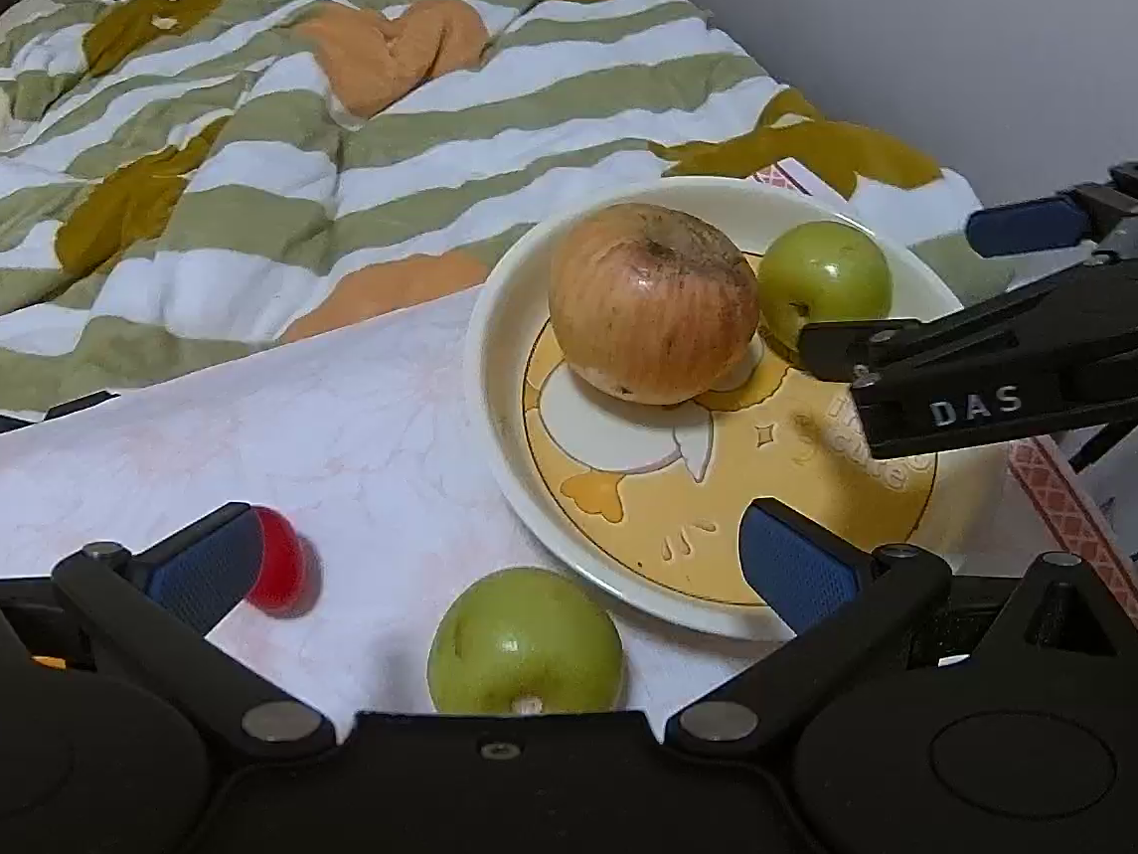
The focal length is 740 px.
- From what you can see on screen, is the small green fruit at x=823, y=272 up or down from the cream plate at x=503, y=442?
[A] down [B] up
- B
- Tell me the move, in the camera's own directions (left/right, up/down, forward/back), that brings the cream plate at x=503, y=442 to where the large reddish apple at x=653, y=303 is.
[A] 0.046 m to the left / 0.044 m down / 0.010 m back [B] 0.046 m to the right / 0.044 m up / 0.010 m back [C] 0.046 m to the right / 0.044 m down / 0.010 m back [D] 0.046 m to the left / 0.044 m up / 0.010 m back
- B
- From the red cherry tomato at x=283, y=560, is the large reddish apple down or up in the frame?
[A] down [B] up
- B
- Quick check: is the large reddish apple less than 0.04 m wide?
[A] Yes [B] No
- B
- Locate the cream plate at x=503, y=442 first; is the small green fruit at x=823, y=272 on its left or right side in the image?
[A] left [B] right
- B
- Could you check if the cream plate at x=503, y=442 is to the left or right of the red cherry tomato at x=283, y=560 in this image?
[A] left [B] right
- B
